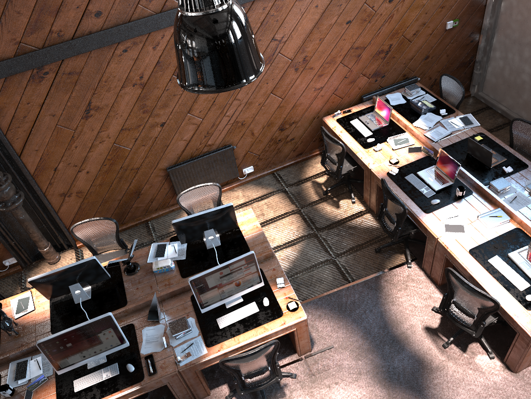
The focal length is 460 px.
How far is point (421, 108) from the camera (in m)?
6.74
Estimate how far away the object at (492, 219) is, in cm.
516.6
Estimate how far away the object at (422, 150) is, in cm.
614.4
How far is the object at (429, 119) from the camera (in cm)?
661.1
